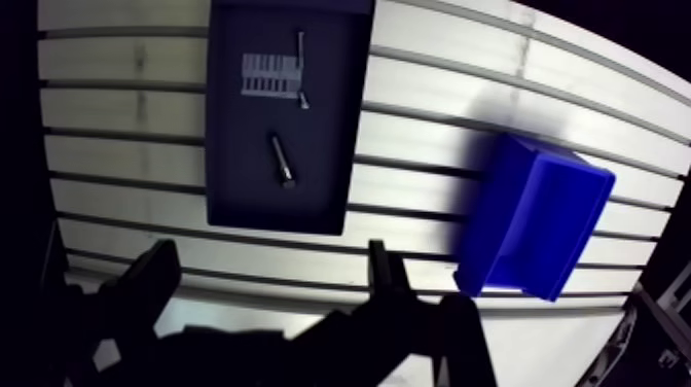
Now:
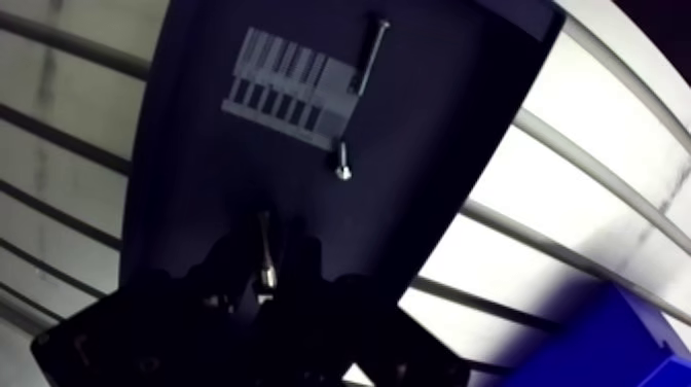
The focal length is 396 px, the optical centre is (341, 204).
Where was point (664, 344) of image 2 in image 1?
[535, 149]
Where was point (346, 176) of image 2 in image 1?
[306, 107]
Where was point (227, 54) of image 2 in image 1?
[237, 68]
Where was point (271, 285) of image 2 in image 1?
[289, 176]
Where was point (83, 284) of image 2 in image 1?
[182, 229]
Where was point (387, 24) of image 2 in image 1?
[302, 33]
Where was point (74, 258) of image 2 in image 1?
[172, 212]
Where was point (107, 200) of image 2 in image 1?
[189, 164]
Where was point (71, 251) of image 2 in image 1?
[169, 207]
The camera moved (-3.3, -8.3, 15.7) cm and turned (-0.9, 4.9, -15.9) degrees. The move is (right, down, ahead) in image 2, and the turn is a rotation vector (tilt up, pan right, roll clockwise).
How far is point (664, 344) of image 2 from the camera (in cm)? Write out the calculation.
Same point in image 1: (535, 149)
Lens distortion: too large to triangulate
Estimated depth ~ 14.9 cm
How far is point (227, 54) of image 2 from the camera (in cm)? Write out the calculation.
Same point in image 1: (237, 68)
Lens distortion: too large to triangulate
Estimated depth ~ 14.1 cm
